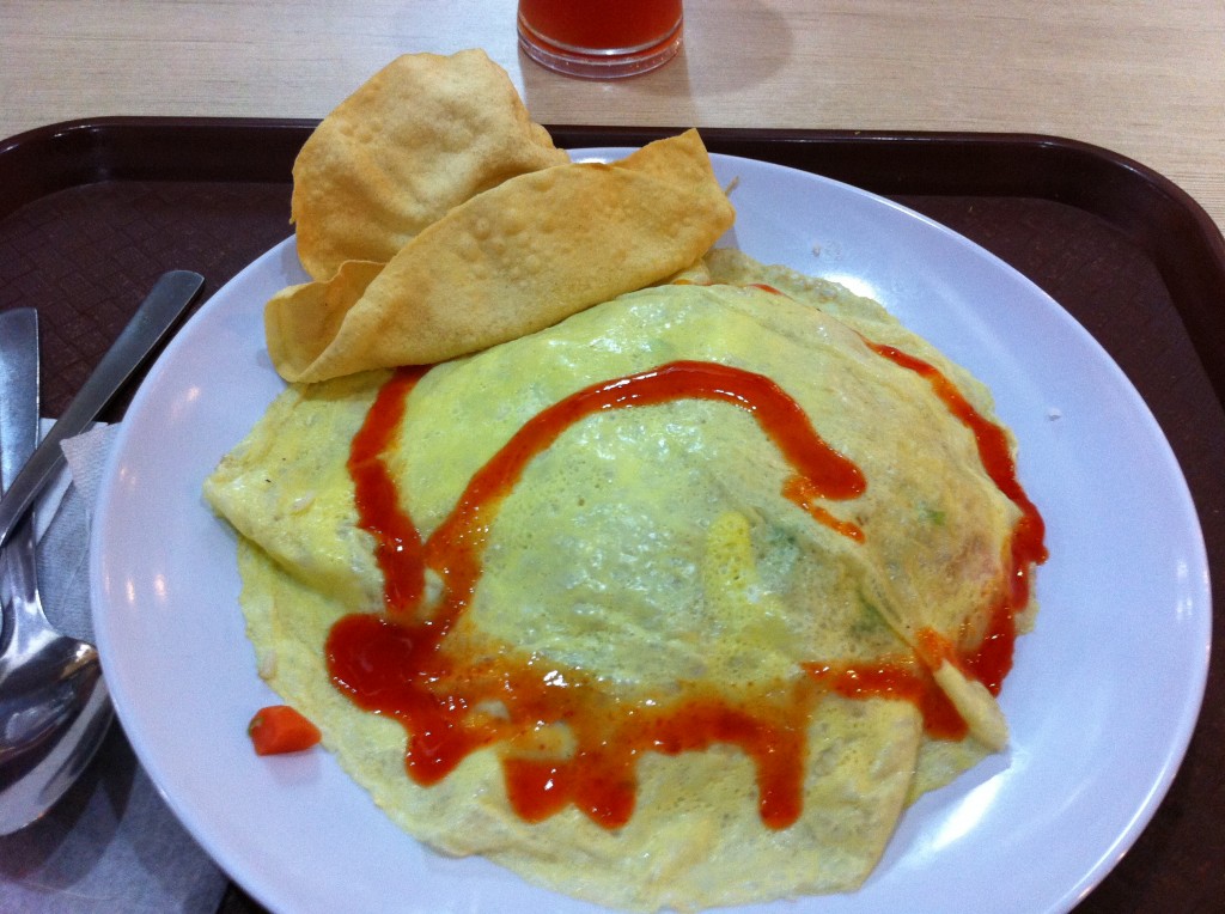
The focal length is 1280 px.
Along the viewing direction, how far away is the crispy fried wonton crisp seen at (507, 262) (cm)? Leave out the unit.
33.7
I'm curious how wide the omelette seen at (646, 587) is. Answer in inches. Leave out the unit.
7.1
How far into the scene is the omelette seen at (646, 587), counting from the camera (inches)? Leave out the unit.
11.4
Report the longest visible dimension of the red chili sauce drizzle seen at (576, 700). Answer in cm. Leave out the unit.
16.0
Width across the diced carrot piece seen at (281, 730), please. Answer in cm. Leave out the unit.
1.1
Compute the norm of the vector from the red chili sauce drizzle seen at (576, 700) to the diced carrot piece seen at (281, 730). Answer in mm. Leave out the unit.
66
